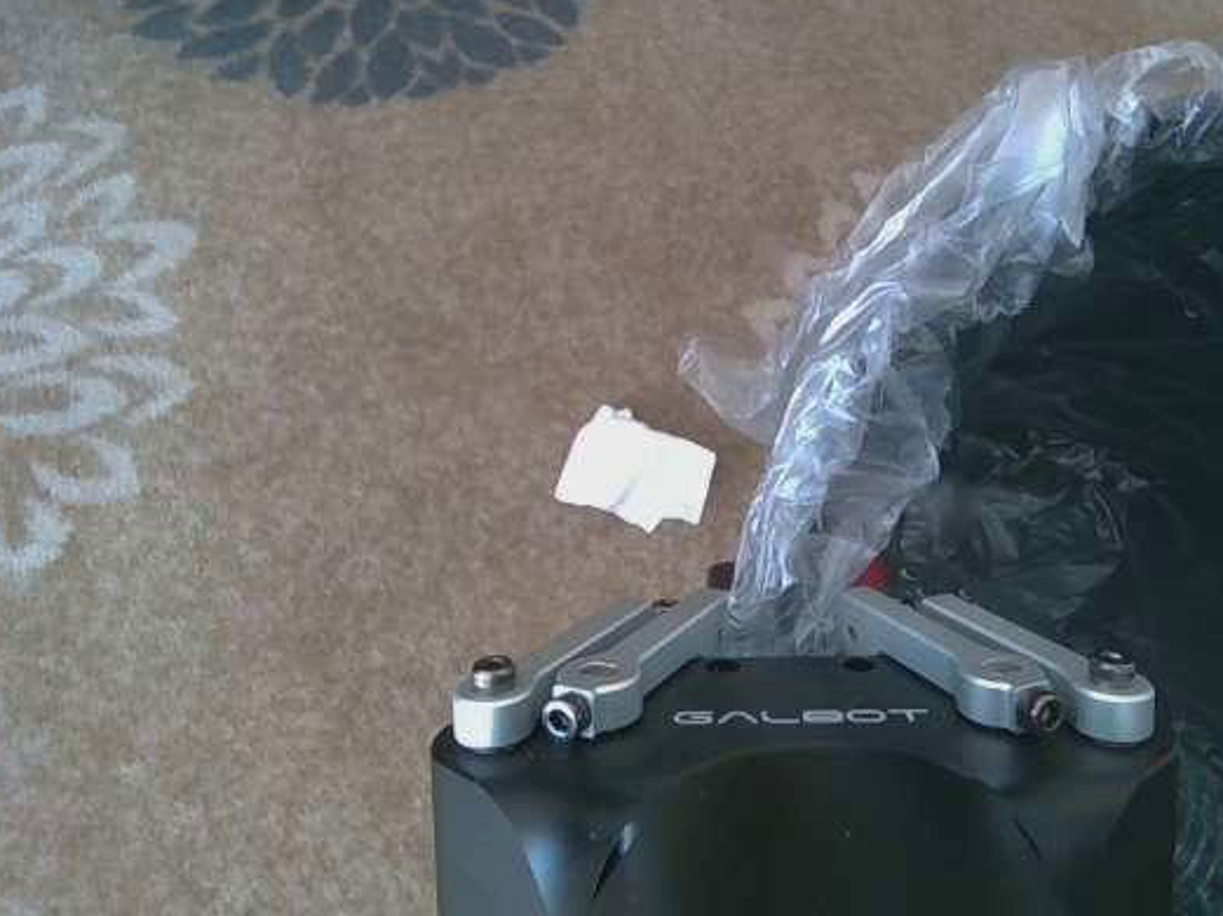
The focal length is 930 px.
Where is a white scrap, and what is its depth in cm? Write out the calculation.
Position in the image: (634, 470)
Opposite edges: (571, 447), (704, 495)
Apparent size = √((704 − 571)² + (495 − 447)²) = 141 px
True size ≈ 7.7 cm
Depth = focal length × true size ÷ apparent size = 930 × 7.7 ÷ 141 = 50.8 cm
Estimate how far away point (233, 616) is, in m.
0.446
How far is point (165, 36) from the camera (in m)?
0.612
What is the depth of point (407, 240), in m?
0.561
